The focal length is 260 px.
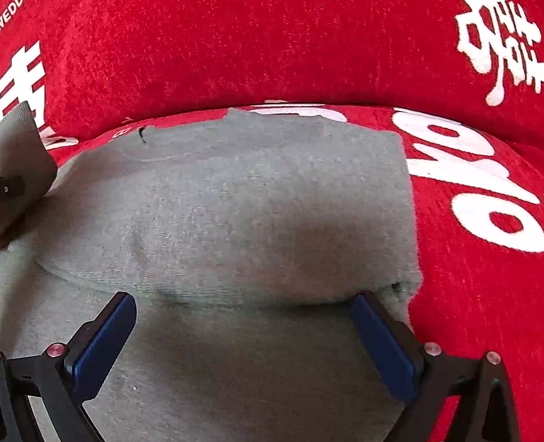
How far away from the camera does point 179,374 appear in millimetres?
109

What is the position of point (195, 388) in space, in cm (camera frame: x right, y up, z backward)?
(-3.5, -8.3, -10.3)

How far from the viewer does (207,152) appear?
0.770 feet

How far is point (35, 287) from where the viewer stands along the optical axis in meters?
0.149

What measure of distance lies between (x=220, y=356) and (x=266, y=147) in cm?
17.4

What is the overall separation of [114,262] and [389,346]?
177mm

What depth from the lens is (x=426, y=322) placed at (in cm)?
11.5

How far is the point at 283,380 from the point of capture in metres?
0.103

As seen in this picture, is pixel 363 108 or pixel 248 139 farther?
pixel 363 108

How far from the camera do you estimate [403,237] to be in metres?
0.134

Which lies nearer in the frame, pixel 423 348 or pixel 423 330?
pixel 423 348

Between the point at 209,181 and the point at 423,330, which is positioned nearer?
the point at 423,330

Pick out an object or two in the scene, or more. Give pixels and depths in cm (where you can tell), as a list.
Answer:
- lifted cuff (19, 153)
- sweater (250, 207): 17.7 cm

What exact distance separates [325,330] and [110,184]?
0.240m

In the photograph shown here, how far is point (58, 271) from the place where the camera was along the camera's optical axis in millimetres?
158

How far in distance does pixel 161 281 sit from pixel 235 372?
7.4 centimetres

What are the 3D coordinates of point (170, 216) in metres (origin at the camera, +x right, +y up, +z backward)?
(-0.076, 0.003, -0.183)

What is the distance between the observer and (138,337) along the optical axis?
123 millimetres
